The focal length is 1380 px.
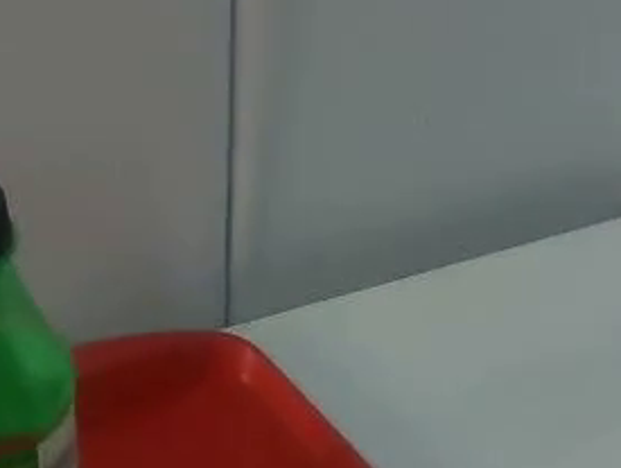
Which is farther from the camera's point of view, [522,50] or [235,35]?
[522,50]

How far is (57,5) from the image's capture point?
1.922ft

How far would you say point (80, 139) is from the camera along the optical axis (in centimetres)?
63.9

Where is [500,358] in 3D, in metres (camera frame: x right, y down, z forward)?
(0.099, 0.065, 0.726)

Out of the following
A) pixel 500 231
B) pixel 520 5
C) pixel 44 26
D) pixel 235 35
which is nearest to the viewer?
pixel 44 26

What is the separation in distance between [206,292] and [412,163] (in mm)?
131

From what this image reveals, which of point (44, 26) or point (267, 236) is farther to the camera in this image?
point (267, 236)

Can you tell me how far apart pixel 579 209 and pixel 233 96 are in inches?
10.95

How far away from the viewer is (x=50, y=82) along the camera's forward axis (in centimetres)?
61.1

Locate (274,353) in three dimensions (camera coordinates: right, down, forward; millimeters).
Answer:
(-19, 62, 717)

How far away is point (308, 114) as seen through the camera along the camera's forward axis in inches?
27.36

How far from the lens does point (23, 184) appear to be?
2.101ft

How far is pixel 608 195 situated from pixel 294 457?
0.991ft

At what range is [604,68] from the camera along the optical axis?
776 mm

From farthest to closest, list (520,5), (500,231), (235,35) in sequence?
(500,231)
(520,5)
(235,35)

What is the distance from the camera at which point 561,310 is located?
758 millimetres

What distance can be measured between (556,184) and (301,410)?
0.243 meters

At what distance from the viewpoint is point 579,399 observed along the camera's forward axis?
708mm

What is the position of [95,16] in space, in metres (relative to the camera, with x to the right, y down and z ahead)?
(-0.092, -0.093, 0.599)

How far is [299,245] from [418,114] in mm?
96

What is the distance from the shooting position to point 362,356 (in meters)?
0.720

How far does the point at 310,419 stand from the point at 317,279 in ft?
0.436

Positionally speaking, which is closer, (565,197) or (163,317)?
(163,317)
